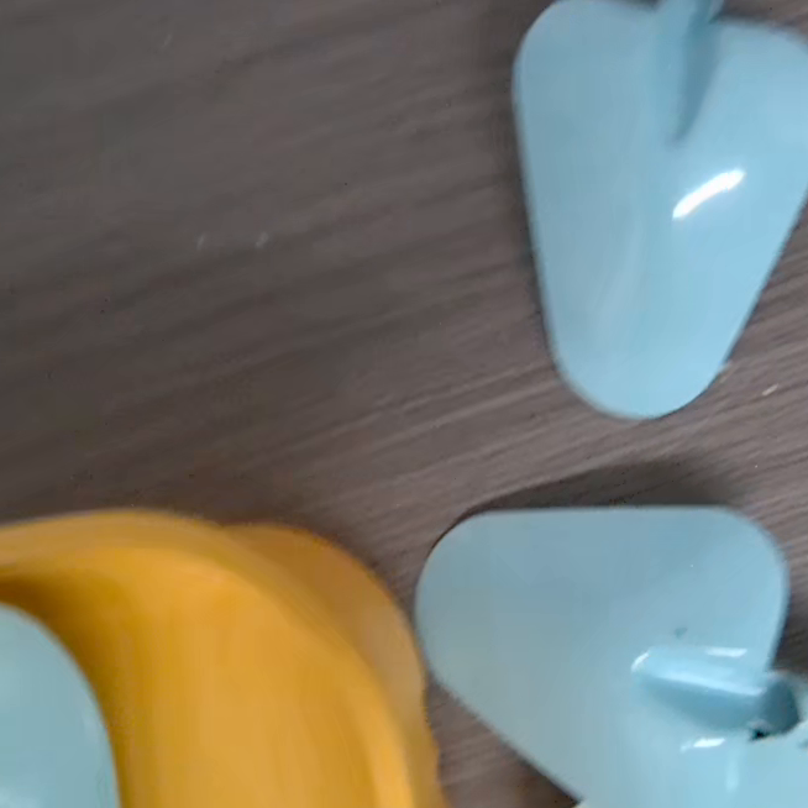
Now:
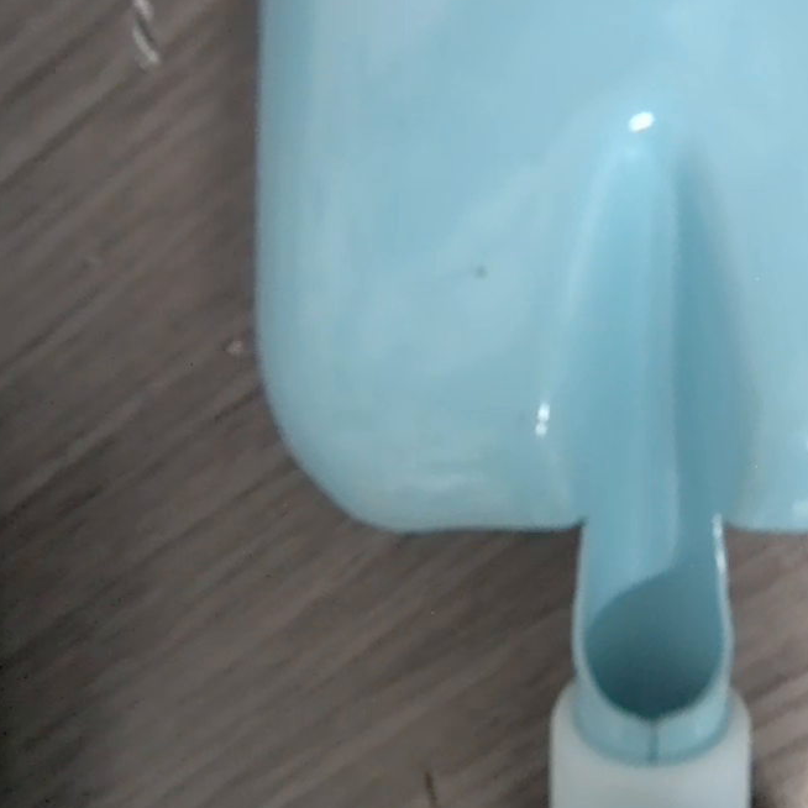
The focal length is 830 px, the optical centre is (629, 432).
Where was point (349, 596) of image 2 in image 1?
out of view
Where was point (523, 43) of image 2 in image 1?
out of view
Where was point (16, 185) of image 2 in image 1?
out of view
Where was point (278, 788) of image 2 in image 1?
out of view
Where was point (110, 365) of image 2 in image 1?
out of view
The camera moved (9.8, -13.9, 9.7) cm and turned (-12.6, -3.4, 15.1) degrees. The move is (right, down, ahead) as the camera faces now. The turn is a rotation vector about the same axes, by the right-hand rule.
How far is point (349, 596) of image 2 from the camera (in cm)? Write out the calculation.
Same point in image 1: out of view, so can't triangulate
Depth by eye: about 8.6 cm
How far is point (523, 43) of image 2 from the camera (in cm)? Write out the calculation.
Same point in image 1: out of view, so can't triangulate
Depth by eye: about 5.9 cm
